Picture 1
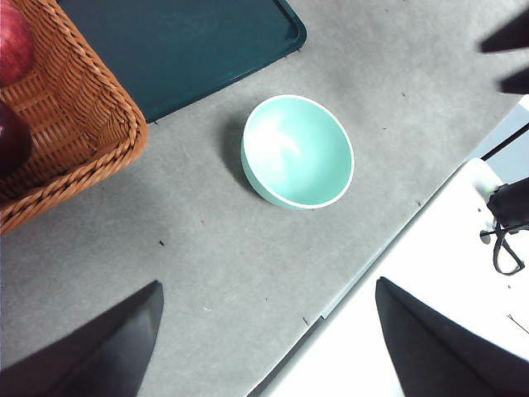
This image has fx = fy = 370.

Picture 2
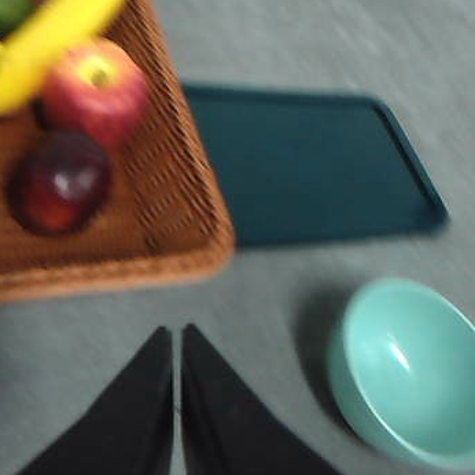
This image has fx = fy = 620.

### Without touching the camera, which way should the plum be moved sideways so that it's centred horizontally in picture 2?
right

